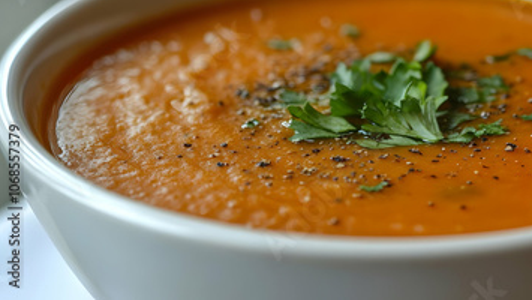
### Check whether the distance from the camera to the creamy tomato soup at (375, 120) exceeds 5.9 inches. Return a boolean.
true

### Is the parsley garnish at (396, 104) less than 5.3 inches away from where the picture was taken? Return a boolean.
false

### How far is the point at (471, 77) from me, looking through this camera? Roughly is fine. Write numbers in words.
twelve inches

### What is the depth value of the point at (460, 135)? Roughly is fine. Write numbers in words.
eleven inches

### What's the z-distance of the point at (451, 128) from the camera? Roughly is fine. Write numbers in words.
eleven inches

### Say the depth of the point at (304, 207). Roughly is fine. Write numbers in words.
ten inches

